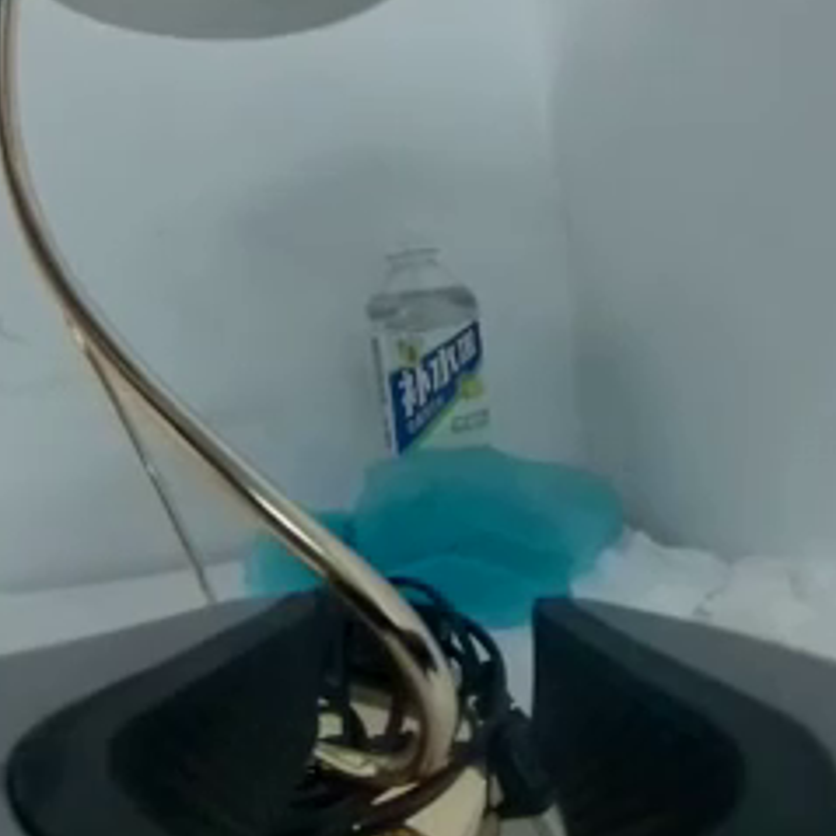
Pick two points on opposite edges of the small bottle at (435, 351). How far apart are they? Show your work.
True size ≈ 6.1 cm
Opposite edges: (377, 361), (484, 344)
Size in pixels = √((484 − 377)² + (361 − 344)²) = 108 px
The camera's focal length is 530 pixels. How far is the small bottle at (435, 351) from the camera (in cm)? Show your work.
Depth = focal length × true size / size in pixels = 530 × 6.1 / 108 = 29.9 cm
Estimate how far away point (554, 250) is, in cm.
34.0
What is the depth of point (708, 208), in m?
0.22
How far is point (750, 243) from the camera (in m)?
0.20
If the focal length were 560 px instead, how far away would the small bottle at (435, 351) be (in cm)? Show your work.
Depth = focal length × true size / size in pixels = 560 × 6.1 / 108 = 31.6 cm
